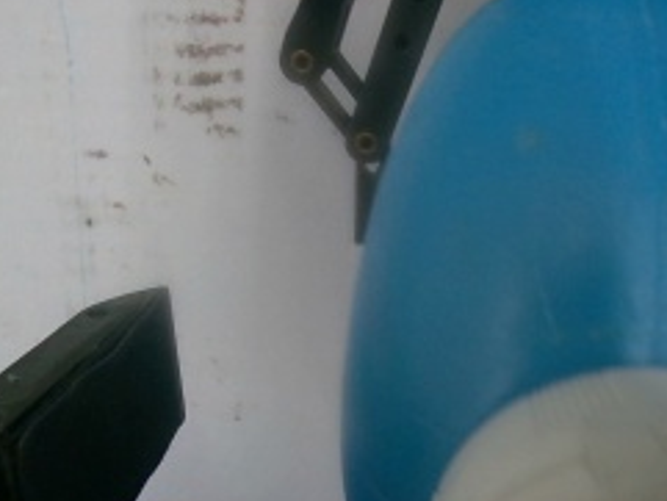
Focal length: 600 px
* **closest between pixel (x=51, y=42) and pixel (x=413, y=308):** pixel (x=413, y=308)
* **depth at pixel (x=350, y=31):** 0.25 m
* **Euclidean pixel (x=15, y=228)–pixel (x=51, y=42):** 0.09 m
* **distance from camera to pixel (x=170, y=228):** 0.28 m
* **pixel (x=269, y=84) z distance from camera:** 0.26 m
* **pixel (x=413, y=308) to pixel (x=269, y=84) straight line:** 0.20 m
